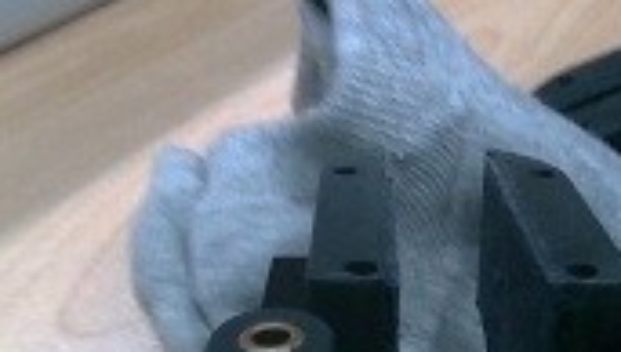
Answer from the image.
Relative to pixel (256, 132), how far back does pixel (601, 9) sit in cm? Round it. Digits only.
10
what depth is pixel (502, 172) at
(in cm) Round it. Digits only.
9
Is pixel (234, 241) further back in the scene than pixel (361, 266)? Write 1 for yes and 0 for no.
1
For the log: distance between pixel (277, 208) and pixel (502, 172) in cm? Round it. Digits only.
3
Camera-to-pixel (277, 208) range in cm? Round it. Digits only.
10
Now find how far pixel (234, 241) is from pixel (361, 266). (in cm) Round it. Digits only.
3
